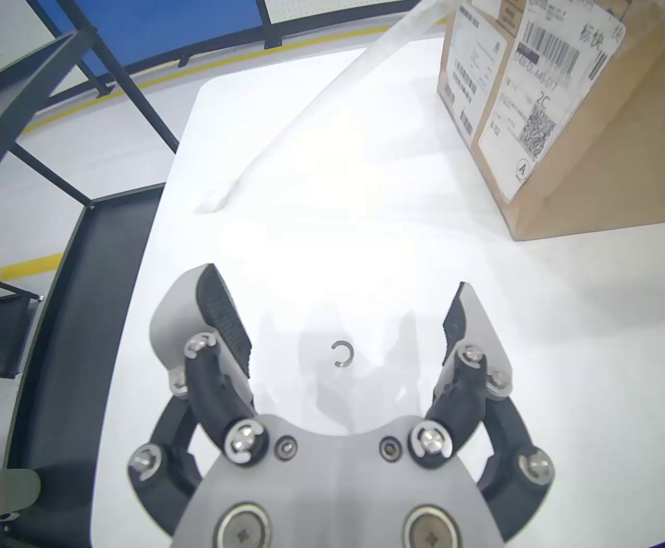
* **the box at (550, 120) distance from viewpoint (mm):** 143
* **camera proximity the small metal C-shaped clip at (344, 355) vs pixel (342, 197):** small metal C-shaped clip at (344, 355)
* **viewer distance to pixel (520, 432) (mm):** 73
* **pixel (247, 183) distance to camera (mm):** 277
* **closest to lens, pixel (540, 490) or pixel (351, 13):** pixel (540, 490)
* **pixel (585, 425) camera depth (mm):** 147
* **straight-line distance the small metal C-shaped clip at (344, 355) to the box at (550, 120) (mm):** 207
